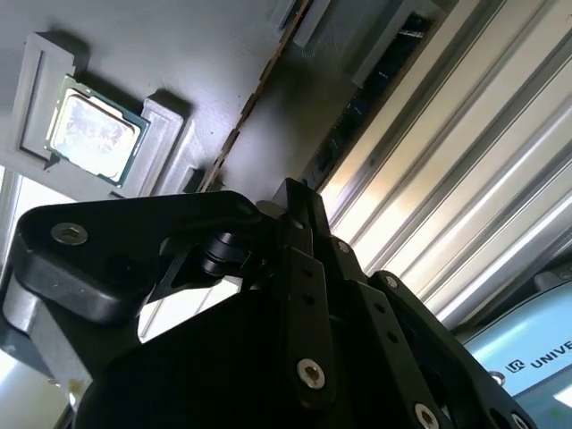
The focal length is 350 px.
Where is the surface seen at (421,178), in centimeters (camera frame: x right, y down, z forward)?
(7.0, -1.8, 18.1)

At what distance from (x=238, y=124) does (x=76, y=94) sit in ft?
0.224

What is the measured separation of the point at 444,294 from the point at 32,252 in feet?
0.707

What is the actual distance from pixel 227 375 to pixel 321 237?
0.065m

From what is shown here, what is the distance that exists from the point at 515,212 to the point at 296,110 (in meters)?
0.131

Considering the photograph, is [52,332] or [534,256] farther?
[534,256]

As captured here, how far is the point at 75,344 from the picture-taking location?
0.205ft

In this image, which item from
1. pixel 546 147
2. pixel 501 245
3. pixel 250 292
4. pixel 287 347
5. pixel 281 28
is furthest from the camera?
pixel 501 245

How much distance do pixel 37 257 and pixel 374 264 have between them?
17.4 centimetres

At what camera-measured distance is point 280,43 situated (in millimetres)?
144

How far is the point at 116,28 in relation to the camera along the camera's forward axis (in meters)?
0.143

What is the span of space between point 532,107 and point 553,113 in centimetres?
1.1

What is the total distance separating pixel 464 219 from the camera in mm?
192

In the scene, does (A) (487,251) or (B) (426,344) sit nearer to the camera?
(B) (426,344)

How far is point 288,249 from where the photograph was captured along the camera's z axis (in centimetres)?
9.8

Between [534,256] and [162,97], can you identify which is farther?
[534,256]

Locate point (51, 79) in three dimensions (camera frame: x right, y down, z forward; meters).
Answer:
(-0.097, -0.055, 0.145)

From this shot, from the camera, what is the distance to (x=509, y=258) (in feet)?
0.668

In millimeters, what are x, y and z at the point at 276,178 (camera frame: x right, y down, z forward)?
(-4, -18, 175)

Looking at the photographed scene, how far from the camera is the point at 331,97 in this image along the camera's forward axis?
0.518 feet

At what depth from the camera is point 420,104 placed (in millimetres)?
163

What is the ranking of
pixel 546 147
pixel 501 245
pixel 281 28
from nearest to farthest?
pixel 281 28
pixel 546 147
pixel 501 245

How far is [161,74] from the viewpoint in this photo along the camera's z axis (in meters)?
0.152
